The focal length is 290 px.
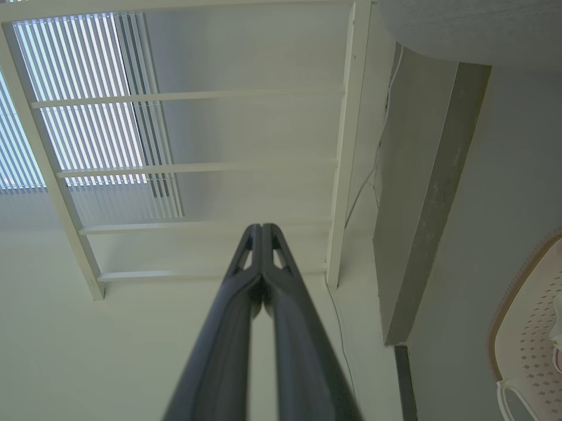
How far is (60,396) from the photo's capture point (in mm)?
862

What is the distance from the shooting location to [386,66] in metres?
0.89

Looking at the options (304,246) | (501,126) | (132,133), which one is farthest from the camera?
(304,246)

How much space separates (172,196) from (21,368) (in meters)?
0.80

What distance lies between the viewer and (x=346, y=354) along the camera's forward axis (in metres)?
0.98

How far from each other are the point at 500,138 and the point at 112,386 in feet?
4.16

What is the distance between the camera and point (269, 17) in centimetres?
82.7

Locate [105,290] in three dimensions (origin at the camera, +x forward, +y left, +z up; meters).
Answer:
(0.999, 0.651, -0.301)

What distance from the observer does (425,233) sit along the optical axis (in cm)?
78.7

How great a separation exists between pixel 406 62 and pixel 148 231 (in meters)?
0.90

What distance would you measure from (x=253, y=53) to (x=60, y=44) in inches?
21.23

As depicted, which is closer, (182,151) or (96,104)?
(96,104)

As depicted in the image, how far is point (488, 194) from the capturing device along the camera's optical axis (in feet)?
2.08

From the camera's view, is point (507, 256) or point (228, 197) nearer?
point (507, 256)

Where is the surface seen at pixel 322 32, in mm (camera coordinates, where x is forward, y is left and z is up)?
(864, -123, 536)

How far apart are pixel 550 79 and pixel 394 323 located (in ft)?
2.46

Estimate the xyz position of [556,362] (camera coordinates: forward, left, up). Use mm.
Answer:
(417, -388, -214)

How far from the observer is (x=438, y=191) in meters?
0.73

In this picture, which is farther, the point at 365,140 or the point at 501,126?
the point at 365,140

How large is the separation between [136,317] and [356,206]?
0.90m

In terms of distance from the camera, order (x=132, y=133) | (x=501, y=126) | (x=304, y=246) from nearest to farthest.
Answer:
(x=501, y=126), (x=132, y=133), (x=304, y=246)

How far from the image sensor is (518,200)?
563 mm

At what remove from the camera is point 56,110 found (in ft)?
2.36
